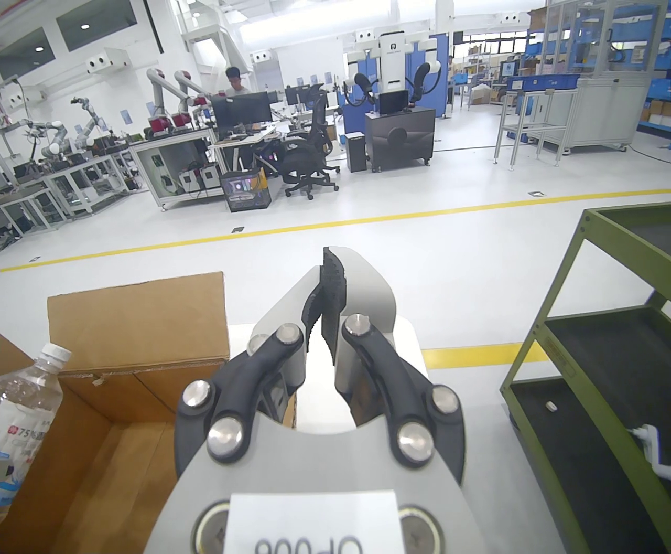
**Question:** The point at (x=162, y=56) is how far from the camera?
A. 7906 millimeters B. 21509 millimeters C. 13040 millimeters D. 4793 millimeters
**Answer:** D. 4793 millimeters

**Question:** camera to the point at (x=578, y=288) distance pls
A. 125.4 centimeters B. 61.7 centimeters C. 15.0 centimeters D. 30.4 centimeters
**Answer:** A. 125.4 centimeters

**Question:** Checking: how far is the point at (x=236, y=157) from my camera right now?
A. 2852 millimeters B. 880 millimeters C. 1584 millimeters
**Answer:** A. 2852 millimeters

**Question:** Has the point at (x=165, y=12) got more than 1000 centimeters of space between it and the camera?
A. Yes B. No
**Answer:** B. No

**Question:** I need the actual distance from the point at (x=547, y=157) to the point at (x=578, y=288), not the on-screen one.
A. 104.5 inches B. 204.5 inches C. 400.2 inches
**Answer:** A. 104.5 inches

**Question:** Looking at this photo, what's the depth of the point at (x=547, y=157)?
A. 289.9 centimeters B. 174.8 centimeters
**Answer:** A. 289.9 centimeters

